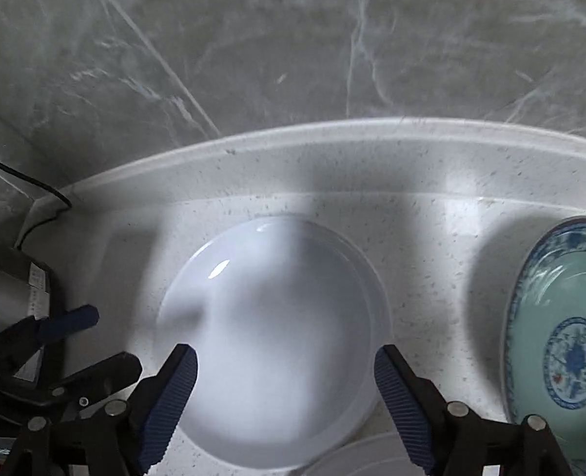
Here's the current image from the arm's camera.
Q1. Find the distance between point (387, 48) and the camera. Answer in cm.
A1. 14.8 centimetres

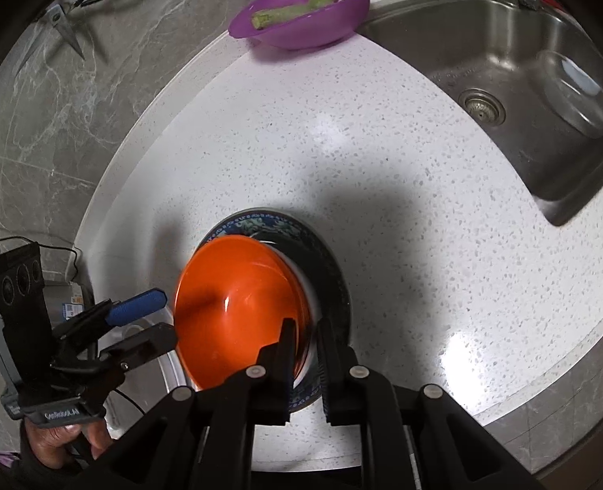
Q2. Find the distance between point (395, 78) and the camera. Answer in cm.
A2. 19.9 centimetres

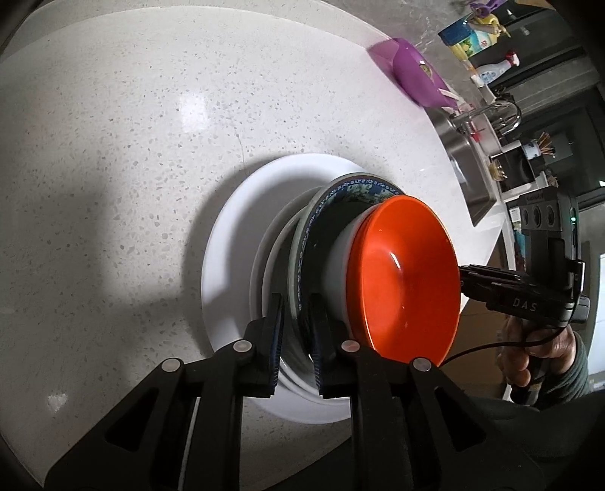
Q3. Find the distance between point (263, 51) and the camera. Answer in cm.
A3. 21.4 centimetres

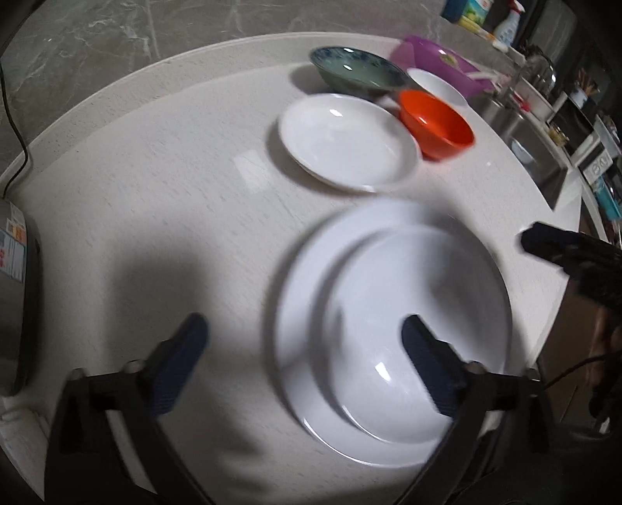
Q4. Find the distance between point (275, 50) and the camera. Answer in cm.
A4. 27.5 centimetres

